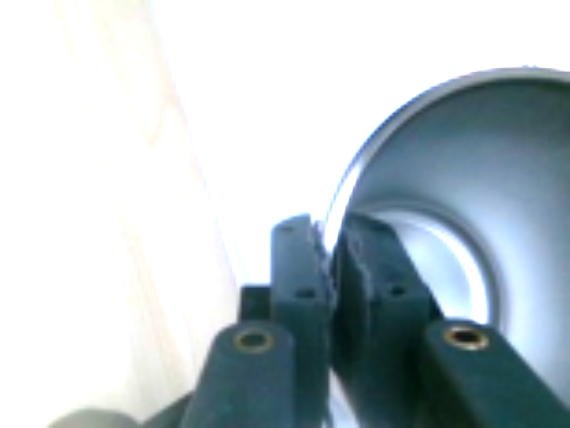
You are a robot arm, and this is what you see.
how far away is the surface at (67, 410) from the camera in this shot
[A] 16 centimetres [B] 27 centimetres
[A] 16 centimetres
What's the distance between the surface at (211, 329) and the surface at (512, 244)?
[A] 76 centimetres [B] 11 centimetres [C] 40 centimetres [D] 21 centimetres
[B] 11 centimetres
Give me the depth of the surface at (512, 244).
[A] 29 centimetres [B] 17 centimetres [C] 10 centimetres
[B] 17 centimetres
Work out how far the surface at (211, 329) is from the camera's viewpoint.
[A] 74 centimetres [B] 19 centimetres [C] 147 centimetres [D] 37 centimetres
[B] 19 centimetres
